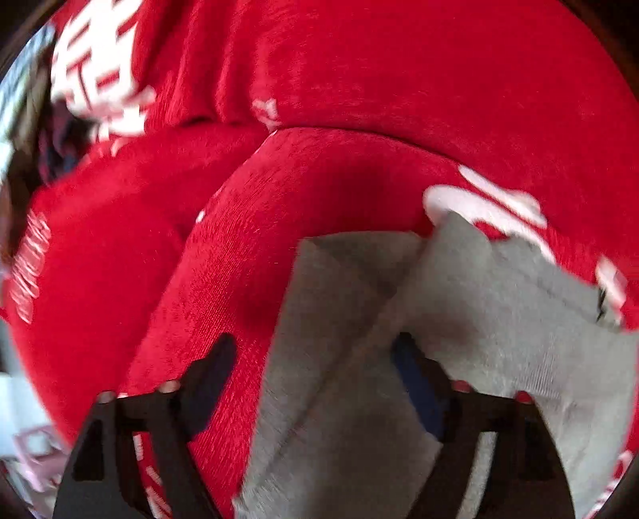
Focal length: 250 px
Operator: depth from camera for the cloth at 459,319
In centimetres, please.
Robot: approx. 10.1cm
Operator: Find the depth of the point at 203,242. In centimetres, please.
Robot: approx. 17.0cm
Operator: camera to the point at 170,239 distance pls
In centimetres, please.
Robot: approx. 18.8cm
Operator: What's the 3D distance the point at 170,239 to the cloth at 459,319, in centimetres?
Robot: approx. 22.0cm
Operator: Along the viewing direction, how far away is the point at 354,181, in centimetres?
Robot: approx. 16.4cm
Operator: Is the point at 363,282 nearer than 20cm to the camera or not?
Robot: yes
